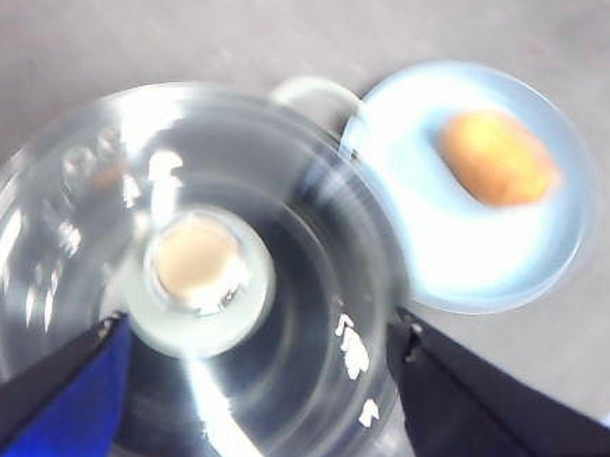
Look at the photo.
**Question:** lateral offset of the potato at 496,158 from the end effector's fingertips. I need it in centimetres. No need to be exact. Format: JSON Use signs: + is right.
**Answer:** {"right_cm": 18}

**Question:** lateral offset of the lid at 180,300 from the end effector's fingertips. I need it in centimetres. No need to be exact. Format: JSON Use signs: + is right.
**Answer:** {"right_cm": -4}

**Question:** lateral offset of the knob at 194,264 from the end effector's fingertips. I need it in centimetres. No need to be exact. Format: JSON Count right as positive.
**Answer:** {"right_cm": -3}

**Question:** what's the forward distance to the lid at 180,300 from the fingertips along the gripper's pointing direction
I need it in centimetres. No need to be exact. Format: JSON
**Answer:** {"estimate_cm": 13}

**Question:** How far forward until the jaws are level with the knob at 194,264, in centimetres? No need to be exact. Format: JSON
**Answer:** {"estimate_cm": 14}

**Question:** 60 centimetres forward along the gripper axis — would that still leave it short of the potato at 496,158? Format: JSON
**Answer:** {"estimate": false}

